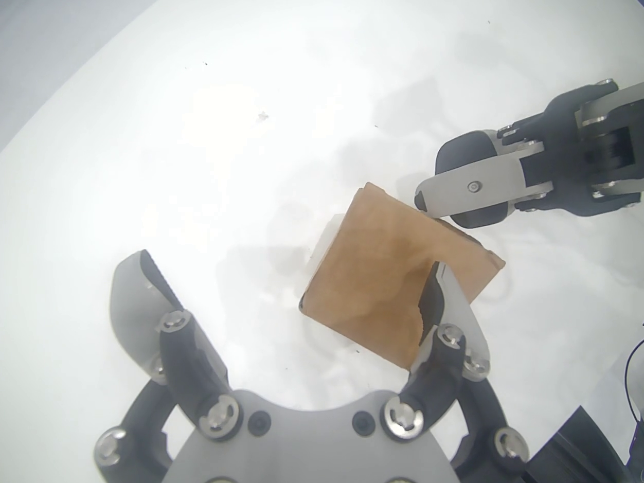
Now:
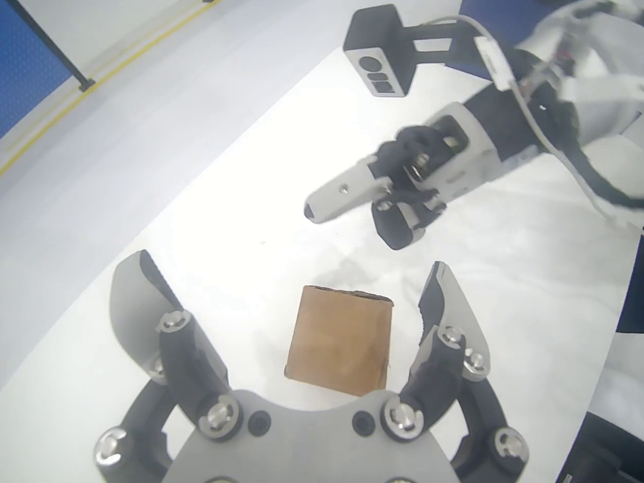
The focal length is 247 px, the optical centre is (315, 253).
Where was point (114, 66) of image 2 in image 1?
out of view
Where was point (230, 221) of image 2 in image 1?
[217, 73]
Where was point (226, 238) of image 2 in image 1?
[208, 99]
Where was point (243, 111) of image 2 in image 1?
out of view
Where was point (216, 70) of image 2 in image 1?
out of view
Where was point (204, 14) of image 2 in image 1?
out of view
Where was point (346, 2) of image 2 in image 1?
out of view
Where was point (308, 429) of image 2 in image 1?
on the gripper
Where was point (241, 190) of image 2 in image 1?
[239, 24]
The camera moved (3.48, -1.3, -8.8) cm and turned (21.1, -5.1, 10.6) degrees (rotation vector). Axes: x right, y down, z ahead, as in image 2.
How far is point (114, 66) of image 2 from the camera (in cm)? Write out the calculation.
In image 1: out of view, so can't triangulate
Depth ≈ 205.8 cm
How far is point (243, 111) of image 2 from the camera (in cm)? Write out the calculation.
In image 1: out of view, so can't triangulate
Depth ≈ 153.6 cm
